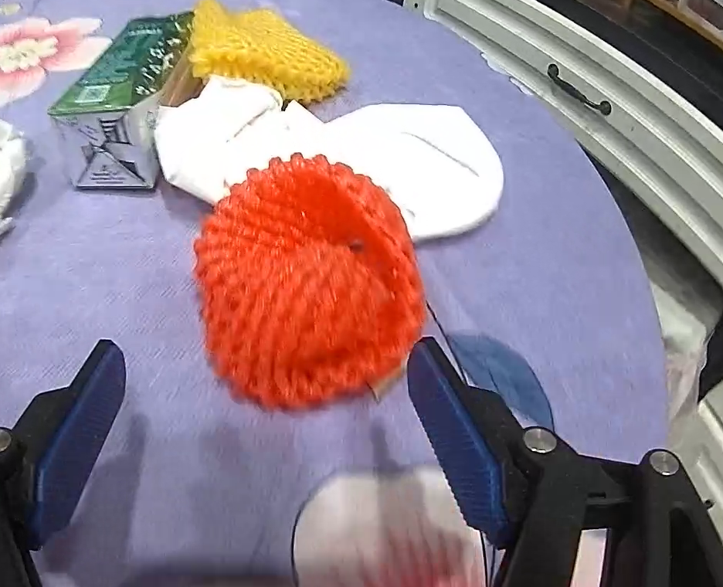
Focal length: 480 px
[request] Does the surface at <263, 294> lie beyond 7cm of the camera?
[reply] yes
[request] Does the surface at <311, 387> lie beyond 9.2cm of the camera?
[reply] yes
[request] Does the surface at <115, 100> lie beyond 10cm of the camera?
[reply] yes
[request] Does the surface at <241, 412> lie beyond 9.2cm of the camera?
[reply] yes
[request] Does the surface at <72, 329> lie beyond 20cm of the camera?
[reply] no
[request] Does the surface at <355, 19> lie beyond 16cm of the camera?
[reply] yes
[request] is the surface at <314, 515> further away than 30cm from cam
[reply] no
